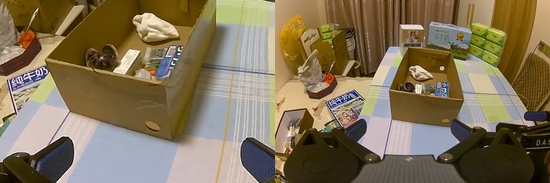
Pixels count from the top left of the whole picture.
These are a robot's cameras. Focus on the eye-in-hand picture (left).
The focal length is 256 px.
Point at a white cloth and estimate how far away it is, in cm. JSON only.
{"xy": [155, 27], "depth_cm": 58.2}
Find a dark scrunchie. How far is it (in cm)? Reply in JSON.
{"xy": [102, 57], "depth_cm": 48.0}
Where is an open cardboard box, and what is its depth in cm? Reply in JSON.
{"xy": [124, 102], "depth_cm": 37.5}
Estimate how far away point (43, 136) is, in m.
0.435
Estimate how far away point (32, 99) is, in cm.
51.2
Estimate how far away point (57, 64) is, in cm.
38.0
